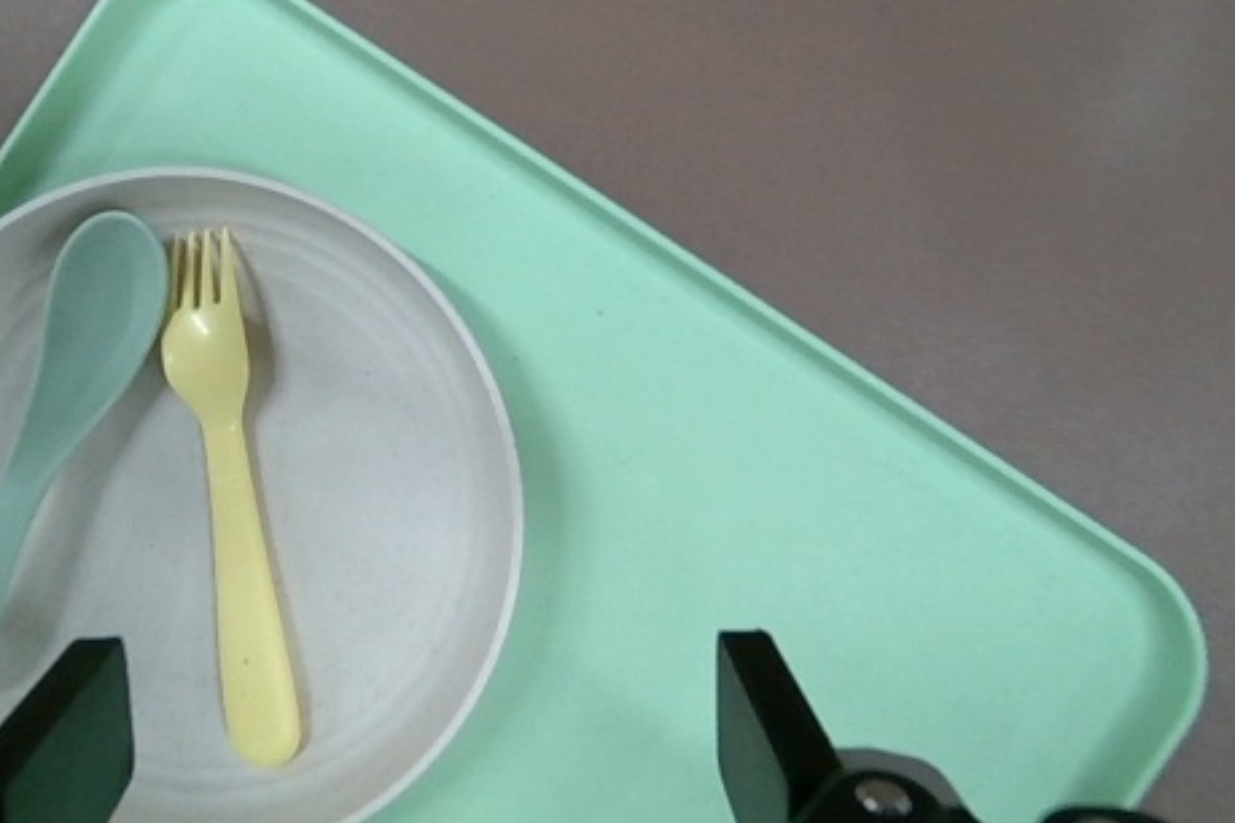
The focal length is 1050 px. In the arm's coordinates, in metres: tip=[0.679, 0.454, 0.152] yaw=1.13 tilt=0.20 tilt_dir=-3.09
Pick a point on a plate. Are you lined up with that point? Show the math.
Plate: pixel (383, 428)
Spot straight below the gripper: (498, 513)
Gap right in the image ≈ -0.034 m
Gap up in the image ≈ 0.024 m
Image right, in the arm's axes = (cos(yaw), sin(yaw)) = (cos(1.13), sin(1.13)) = (0.427, 0.904)
Image up, in the arm's axes = (-sin(yaw), cos(yaw)) = (-0.904, 0.427)
Move = gap right × image right + gap up × image up = -0.034 × (0.427, 0.904) + 0.024 × (-0.904, 0.427) = (-0.036, -0.020) m
New position = tip + move = (0.679, 0.454) + (-0.036, -0.020) = (0.643, 0.434) m
Distance to move = √((-0.036)² + (-0.020)²) = 0.041 m
Lined up (within 0.02 m)? 0.041 ≥ 0.02, so no
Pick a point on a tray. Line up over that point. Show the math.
Tray: pixel (722, 477)
Spot straight below the gripper: (498, 513)
Gap right in the image ≈ 0.066 m
Gap up in the image ≈ 0.009 m
Image right, in the arm's axes = (cos(yaw), sin(yaw)) = (cos(1.13), sin(1.13)) = (0.427, 0.904)
Image up, in the arm's axes = (-sin(yaw), cos(yaw)) = (-0.904, 0.427)
Move = gap right × image right + gap up × image up = 0.066 × (0.427, 0.904) + 0.009 × (-0.904, 0.427) = (0.020, 0.064) m
New position = tip + move = (0.679, 0.454) + (0.020, 0.064) = (0.699, 0.518) m
Distance to move = √(0.020² + 0.064²) = 0.067 m
Lined up before moving (within 0.02 m)? 0.067 ≥ 0.02, so no
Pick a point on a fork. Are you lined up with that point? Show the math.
Fork: pixel (203, 342)
Spot straight below the gripper: (498, 513)
Gap right in the image ≈ -0.083 m
Gap up in the image ≈ 0.050 m
Image right, in the arm's axes = (cos(yaw), sin(yaw)) = (cos(1.13), sin(1.13)) = (0.427, 0.904)
Image up, in the arm's axes = (-sin(yaw), cos(yaw)) = (-0.904, 0.427)
Move = gap right × image right + gap up × image up = -0.083 × (0.427, 0.904) + 0.050 × (-0.904, 0.427) = (-0.081, -0.054) m
New position = tip + move = (0.679, 0.454) + (-0.081, -0.054) = (0.598, 0.400) m
Distance to move = √((-0.081)² + (-0.054)²) = 0.097 m
Lined up (within 0.02 m)? 0.097 ≥ 0.02, so no
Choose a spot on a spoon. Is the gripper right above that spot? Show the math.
Spoon: pixel (106, 294)
Spot straight below the gripper: (498, 513)
Gap right in the image ≈ -0.112 m
Gap up in the image ≈ 0.064 m
Image right, in the arm's axes = (cos(yaw), sin(yaw)) = (cos(1.13), sin(1.13)) = (0.427, 0.904)
Image up, in the arm's axes = (-sin(yaw), cos(yaw)) = (-0.904, 0.427)
Move = gap right × image right + gap up × image up = -0.112 × (0.427, 0.904) + 0.064 × (-0.904, 0.427) = (-0.106, -0.074) m
New position = tip + move = (0.679, 0.454) + (-0.106, -0.074) = (0.573, 0.380) m
Distance to move = √((-0.106)² + (-0.074)²) = 0.129 m
Lined up (within 0.02 m)? 0.129 ≥ 0.02, so no
